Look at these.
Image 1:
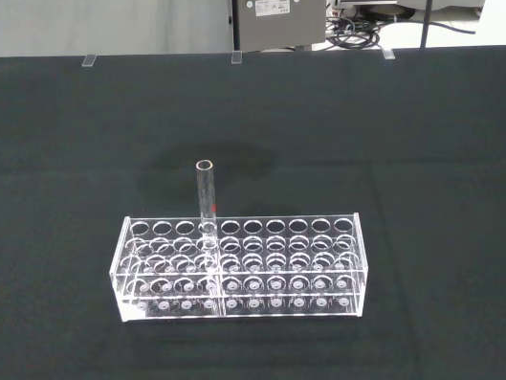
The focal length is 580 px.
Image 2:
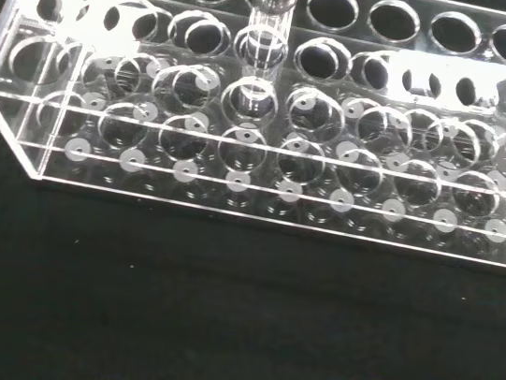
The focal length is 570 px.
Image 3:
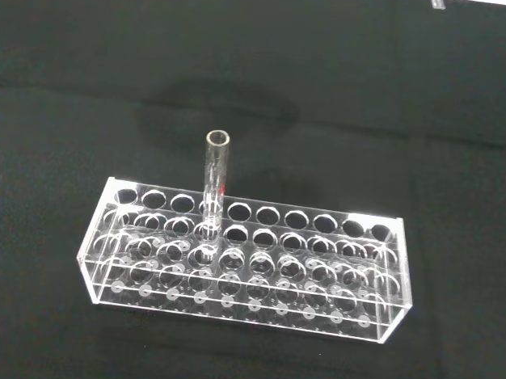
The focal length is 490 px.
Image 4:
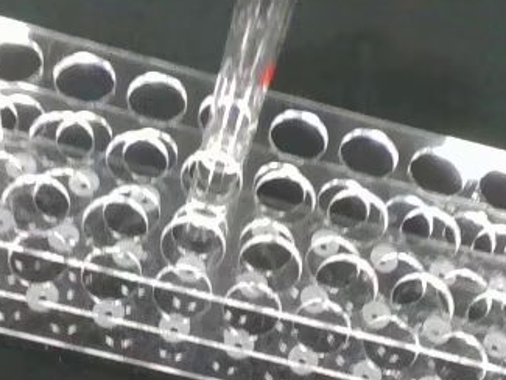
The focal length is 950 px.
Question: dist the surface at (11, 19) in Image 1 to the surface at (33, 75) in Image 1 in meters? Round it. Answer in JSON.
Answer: {"result_m": 0.5}

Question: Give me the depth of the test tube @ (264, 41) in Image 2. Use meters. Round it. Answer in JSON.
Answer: {"result_m": 0.2}

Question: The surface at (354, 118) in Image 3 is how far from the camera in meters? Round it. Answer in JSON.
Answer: {"result_m": 0.6}

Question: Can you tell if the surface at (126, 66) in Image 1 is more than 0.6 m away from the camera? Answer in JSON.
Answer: {"result": true}

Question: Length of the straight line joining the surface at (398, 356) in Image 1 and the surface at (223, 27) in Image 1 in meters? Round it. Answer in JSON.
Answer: {"result_m": 1.3}

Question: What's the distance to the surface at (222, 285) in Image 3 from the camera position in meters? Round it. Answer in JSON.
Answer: {"result_m": 0.4}

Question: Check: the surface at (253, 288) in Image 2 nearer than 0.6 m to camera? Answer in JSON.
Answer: {"result": true}

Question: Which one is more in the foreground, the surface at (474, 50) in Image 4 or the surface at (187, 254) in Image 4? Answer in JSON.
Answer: {"result": "surface at (187, 254) in Image 4"}

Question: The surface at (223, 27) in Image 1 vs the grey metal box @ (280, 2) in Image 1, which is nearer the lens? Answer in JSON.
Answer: {"result": "surface at (223, 27) in Image 1"}

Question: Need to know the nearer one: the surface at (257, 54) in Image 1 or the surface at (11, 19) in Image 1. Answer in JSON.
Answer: {"result": "surface at (257, 54) in Image 1"}

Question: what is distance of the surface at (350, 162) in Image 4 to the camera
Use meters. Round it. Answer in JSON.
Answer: {"result_m": 0.3}

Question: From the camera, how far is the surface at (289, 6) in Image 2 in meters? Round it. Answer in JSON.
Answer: {"result_m": 0.2}

